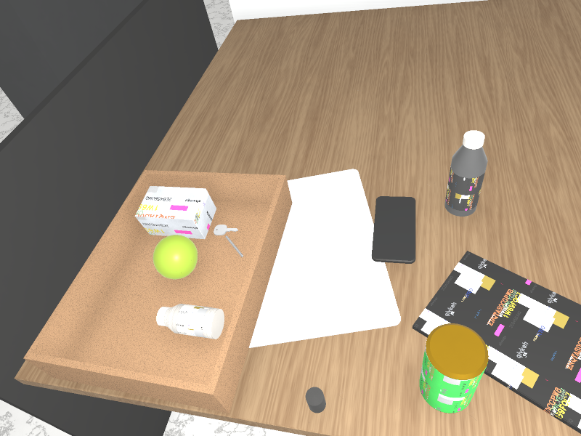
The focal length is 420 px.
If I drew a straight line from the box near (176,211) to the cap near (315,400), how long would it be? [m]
about 0.411 m
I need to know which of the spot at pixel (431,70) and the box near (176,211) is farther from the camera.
the spot at pixel (431,70)
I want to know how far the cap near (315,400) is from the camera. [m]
about 0.543 m
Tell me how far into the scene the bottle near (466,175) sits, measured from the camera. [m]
about 0.668 m
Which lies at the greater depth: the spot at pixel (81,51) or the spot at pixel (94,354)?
the spot at pixel (81,51)
